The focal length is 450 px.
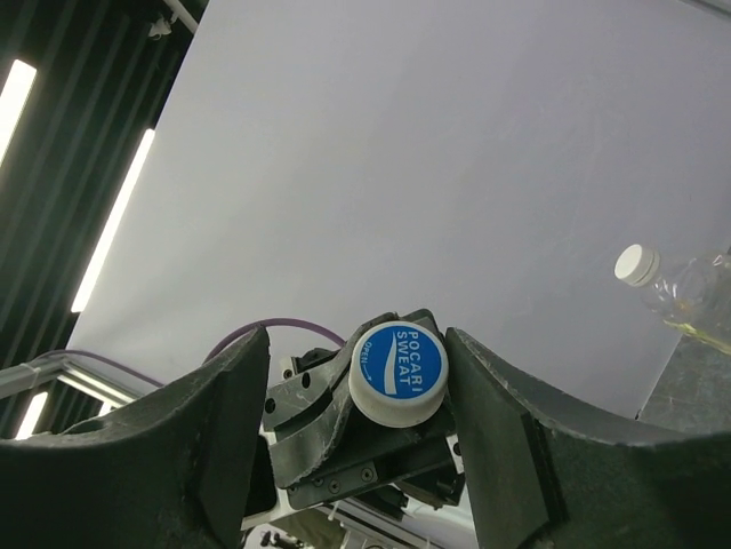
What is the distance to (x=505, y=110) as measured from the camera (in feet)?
2.434

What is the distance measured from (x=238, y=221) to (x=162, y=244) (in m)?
0.146

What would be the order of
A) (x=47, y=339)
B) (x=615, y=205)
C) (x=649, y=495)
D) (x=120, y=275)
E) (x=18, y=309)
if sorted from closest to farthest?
(x=649, y=495) < (x=615, y=205) < (x=120, y=275) < (x=18, y=309) < (x=47, y=339)

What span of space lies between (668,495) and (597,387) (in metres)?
0.817

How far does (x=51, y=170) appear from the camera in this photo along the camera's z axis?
210.9 cm

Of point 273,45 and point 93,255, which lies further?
point 93,255

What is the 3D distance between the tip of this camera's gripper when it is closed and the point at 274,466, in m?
0.115

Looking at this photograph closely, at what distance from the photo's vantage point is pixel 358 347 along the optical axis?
0.140 m

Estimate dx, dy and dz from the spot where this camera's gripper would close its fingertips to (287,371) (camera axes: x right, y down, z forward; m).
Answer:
(-0.042, 0.035, 0.111)

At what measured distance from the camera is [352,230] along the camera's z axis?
0.773 m

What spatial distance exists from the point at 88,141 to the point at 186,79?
71.18 inches

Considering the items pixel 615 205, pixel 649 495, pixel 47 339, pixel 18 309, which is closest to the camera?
pixel 649 495

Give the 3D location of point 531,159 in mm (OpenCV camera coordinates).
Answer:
(281, -194, 743)

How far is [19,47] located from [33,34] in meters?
0.078

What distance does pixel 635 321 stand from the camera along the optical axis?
74.5 cm

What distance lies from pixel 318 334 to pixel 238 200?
0.898ft

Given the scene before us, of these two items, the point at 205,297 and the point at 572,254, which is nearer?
the point at 572,254

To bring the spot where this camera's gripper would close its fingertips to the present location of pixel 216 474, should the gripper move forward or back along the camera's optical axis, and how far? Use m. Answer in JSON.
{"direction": "back", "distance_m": 0.055}

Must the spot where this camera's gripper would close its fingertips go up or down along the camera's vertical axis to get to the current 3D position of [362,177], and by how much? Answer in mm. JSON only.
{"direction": "up", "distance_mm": 188}

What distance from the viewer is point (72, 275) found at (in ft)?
7.987

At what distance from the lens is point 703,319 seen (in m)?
0.420

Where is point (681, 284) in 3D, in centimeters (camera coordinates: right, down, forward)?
(30.5, 0.8, 42.4)

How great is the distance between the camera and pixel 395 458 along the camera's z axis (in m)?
0.224

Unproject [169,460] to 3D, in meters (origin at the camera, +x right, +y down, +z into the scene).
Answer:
(-0.031, 0.030, 0.072)

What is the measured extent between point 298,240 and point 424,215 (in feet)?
0.726

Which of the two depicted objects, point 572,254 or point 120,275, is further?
point 120,275

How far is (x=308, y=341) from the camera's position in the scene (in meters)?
0.787
